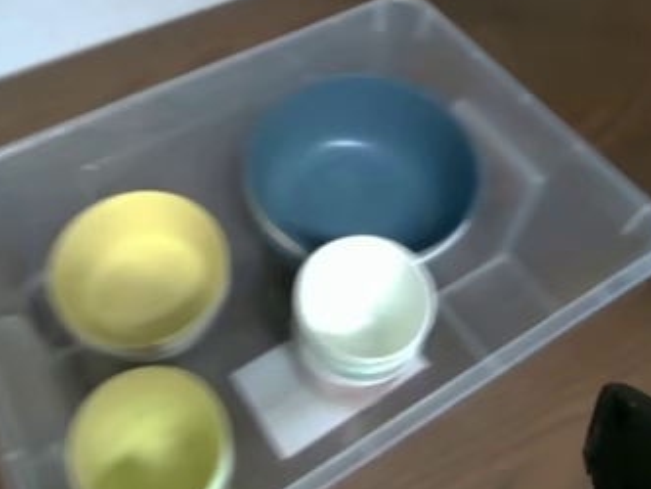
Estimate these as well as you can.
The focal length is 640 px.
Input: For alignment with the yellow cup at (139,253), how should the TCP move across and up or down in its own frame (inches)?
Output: left by 3.9, down by 6.7
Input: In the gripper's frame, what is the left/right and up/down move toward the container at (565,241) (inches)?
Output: right by 8.2, down by 6.1
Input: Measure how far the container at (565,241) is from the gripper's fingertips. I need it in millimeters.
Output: 412
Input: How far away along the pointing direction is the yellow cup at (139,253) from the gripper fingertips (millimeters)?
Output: 331
